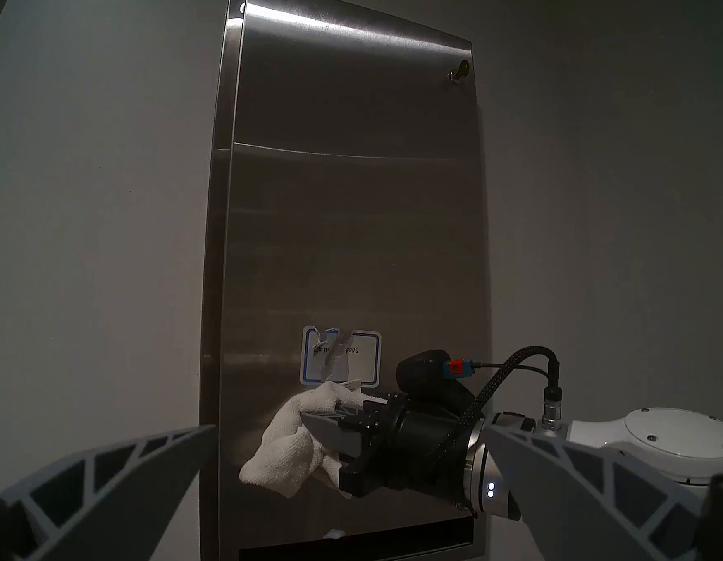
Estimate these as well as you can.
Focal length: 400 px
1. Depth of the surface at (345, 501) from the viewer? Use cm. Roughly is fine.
37 cm
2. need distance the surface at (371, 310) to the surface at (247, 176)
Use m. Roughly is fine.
0.18 m
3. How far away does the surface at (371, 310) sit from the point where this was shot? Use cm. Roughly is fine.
42 cm
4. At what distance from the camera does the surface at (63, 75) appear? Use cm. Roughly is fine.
40 cm
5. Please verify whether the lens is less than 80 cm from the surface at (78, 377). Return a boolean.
true
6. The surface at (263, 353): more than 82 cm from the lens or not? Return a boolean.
false
